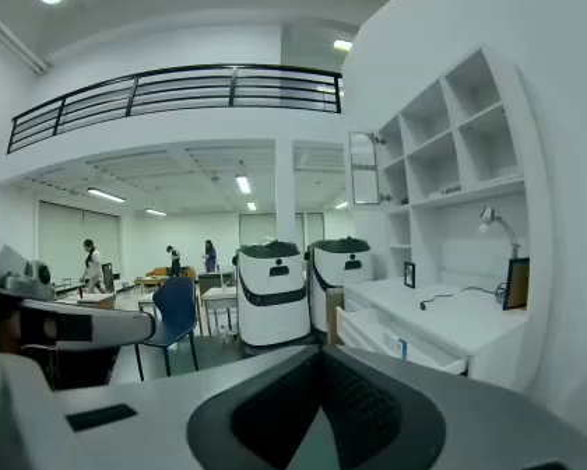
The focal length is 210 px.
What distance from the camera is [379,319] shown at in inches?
37.61

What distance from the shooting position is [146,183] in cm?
420.9

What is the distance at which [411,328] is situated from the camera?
2.457 feet

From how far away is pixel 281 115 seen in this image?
2494mm

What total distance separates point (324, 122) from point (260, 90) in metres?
1.05

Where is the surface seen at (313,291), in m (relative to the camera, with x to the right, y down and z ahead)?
(0.182, 0.526, 1.908)

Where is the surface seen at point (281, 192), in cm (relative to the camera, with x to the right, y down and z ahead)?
(-14.5, -50.5, 249.0)

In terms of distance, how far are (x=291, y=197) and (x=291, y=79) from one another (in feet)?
5.96

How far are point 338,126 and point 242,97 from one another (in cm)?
137.3

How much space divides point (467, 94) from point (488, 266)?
2.986 feet

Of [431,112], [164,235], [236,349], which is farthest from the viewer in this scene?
[164,235]

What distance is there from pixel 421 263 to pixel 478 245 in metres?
0.35

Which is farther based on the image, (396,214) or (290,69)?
(290,69)

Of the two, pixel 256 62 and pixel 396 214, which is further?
pixel 256 62

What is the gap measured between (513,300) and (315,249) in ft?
5.11

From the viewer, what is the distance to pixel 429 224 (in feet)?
3.76

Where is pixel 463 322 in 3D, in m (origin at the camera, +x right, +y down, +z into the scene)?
(0.578, 0.303, 0.556)

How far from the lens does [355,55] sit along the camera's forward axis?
7.078 ft

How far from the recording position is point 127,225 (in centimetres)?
573.6

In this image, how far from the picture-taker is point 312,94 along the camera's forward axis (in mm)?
2748

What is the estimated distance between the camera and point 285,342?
5.378ft

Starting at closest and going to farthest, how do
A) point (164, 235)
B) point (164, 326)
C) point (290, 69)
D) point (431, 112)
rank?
point (431, 112), point (164, 326), point (290, 69), point (164, 235)

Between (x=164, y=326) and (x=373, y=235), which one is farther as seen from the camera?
(x=373, y=235)
